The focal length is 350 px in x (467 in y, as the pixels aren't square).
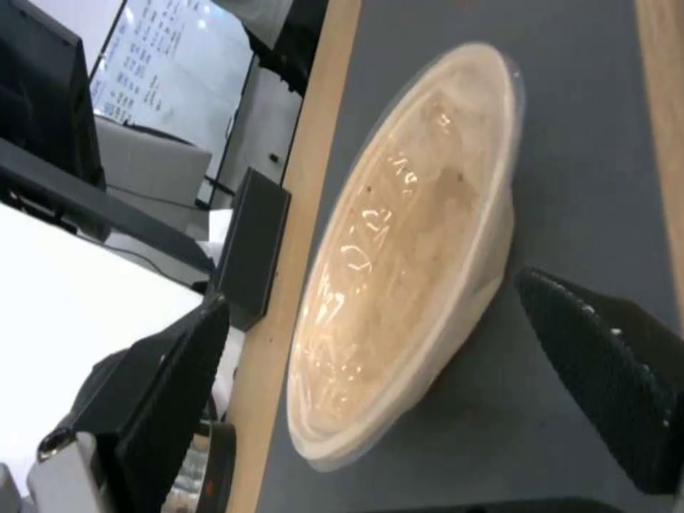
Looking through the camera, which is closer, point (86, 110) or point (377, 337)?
point (377, 337)

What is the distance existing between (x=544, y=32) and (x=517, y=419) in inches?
7.63

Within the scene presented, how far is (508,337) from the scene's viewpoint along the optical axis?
0.622ft

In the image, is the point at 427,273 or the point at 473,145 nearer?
the point at 473,145

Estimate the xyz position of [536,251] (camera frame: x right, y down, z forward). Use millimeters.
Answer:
(108, -4, 190)

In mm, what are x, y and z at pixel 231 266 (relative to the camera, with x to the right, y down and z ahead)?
(-191, 6, 597)

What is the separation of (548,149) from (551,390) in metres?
0.107

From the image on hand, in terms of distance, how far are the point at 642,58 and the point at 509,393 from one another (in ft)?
0.470

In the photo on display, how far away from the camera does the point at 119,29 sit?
2284mm

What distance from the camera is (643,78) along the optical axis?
0.168 m

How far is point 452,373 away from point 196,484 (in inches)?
16.75

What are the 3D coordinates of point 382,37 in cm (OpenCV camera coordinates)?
(6.1, -24.8, 50.5)

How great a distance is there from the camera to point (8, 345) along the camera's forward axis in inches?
20.14

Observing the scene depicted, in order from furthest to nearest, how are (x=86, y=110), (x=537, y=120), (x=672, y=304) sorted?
(x=86, y=110), (x=537, y=120), (x=672, y=304)

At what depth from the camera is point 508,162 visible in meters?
0.140

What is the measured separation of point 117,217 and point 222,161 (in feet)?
6.446

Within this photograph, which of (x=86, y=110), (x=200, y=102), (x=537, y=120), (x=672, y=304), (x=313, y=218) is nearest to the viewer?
(x=672, y=304)

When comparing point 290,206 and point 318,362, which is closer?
point 318,362

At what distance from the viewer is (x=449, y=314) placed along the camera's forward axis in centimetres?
13.8

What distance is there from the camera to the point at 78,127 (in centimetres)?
67.2

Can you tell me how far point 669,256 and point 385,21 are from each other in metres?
0.471

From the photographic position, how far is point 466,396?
0.661 ft

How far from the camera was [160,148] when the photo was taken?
1.517 meters
